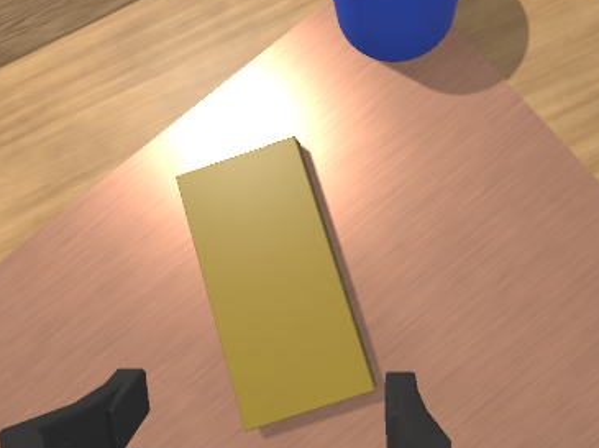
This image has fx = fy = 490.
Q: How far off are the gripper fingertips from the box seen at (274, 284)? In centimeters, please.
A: 15.5
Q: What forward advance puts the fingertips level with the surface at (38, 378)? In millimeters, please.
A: 154
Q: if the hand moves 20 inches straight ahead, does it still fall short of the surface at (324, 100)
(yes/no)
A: No.
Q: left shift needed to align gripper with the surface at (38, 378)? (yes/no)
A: Yes.
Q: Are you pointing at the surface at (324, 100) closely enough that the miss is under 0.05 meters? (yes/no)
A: No.
